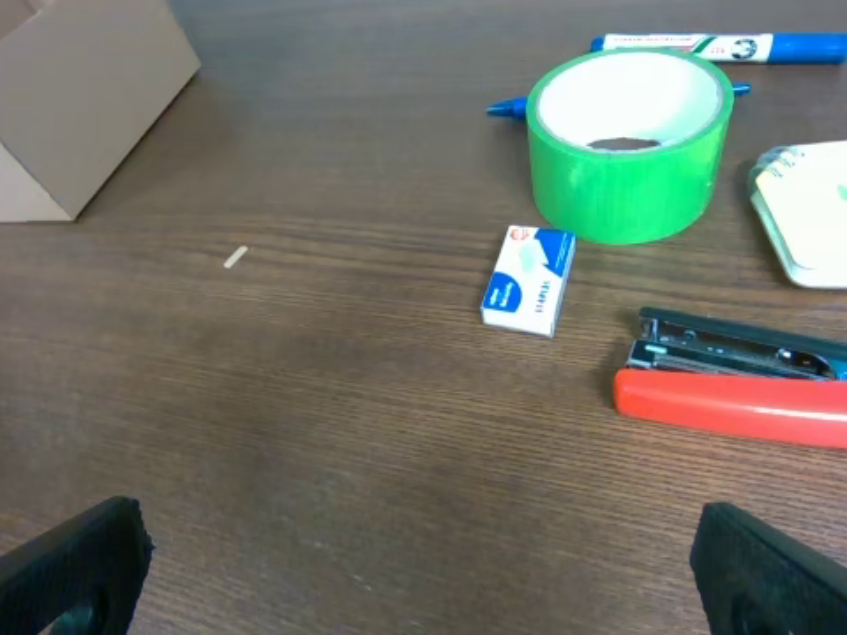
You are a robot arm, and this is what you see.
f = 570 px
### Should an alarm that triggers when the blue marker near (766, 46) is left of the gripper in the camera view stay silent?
Yes.

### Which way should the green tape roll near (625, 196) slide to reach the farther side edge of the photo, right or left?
Left.

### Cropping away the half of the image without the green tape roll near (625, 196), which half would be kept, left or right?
Right.

